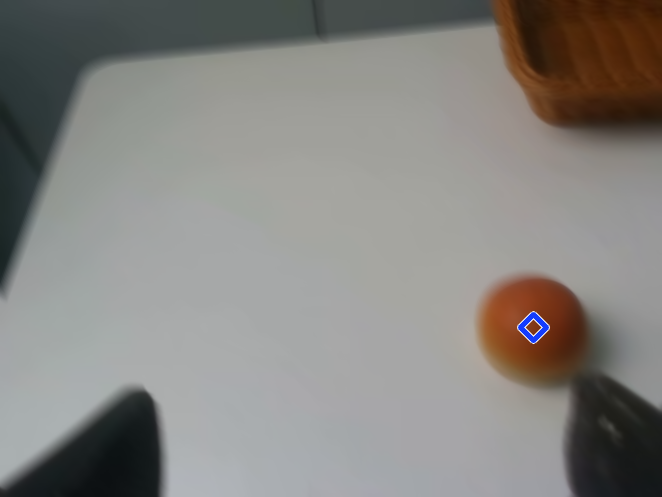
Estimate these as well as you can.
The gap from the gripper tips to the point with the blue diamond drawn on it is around 0.254 m.
